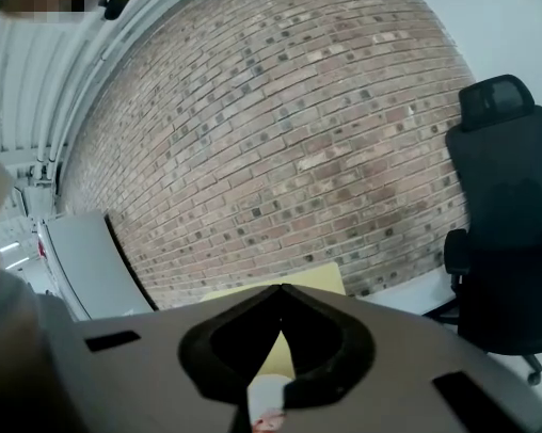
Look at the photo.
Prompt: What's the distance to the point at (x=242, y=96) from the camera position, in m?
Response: 0.59

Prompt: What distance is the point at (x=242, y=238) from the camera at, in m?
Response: 0.79

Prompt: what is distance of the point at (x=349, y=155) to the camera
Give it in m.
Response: 0.57

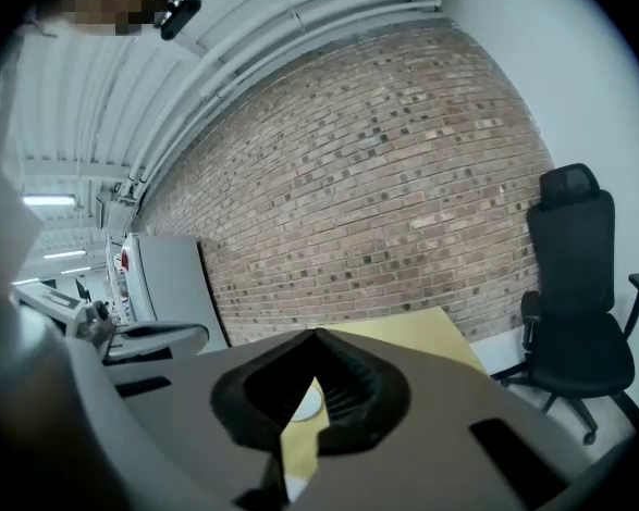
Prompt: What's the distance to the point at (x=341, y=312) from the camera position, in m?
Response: 0.93

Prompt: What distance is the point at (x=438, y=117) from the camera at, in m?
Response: 0.58

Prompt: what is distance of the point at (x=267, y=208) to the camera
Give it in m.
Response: 1.00

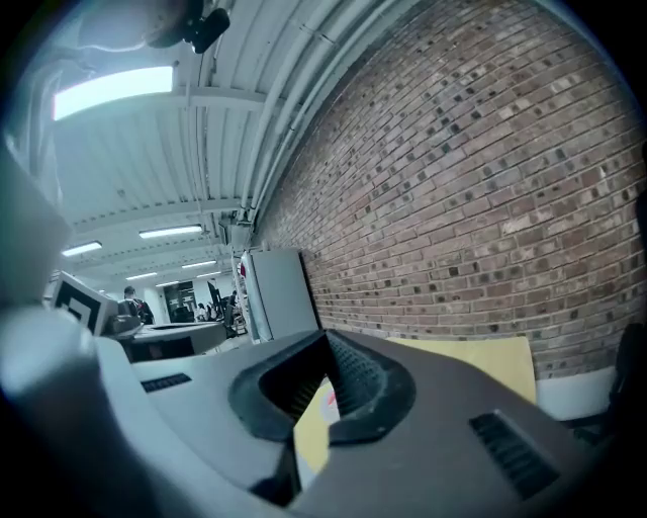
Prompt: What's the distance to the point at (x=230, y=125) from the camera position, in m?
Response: 1.24

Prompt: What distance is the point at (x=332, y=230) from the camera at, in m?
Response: 1.22

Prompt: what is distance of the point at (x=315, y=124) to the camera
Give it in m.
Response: 1.17

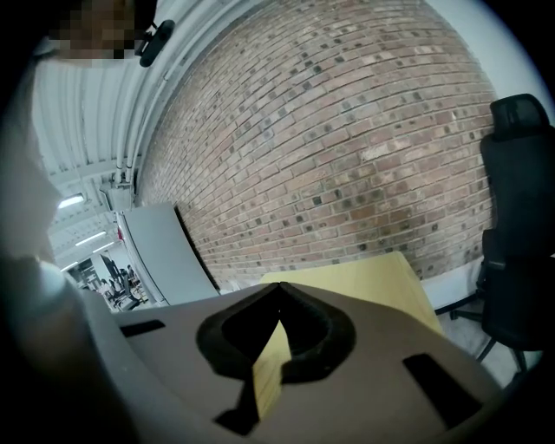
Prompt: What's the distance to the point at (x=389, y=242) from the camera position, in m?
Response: 0.52

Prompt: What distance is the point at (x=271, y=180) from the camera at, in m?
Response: 0.68

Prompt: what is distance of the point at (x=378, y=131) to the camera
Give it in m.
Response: 0.40

